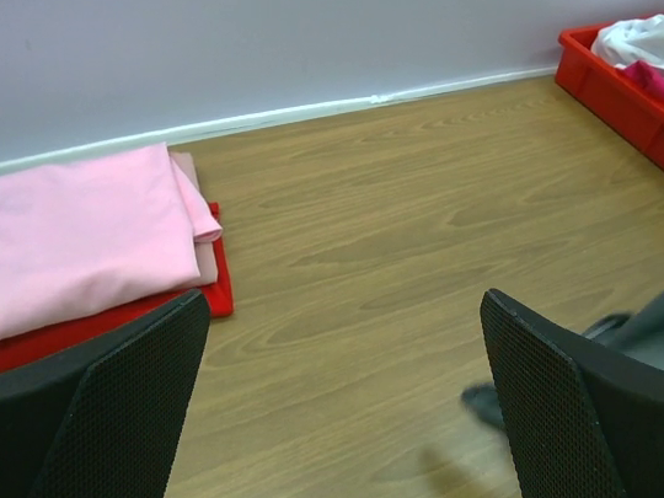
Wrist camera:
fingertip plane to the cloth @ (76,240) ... 18.9 centimetres
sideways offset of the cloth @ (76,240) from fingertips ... 24.5 centimetres to the left
